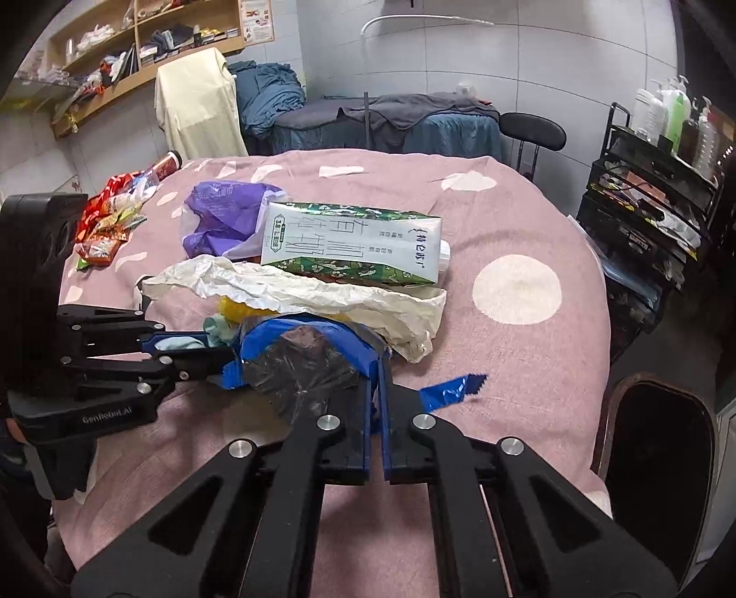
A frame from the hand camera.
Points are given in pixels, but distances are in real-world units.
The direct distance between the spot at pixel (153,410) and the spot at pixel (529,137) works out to 1326 millimeters.
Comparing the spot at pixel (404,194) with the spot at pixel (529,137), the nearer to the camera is the spot at pixel (404,194).
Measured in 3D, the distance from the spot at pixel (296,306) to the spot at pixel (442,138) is 937 millimeters.
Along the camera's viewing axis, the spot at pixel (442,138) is 840 millimeters out.
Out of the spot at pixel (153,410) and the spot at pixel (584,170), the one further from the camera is the spot at pixel (584,170).
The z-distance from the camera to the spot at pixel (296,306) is 132 millimeters.
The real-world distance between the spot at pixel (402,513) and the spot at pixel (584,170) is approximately 1327 millimeters.
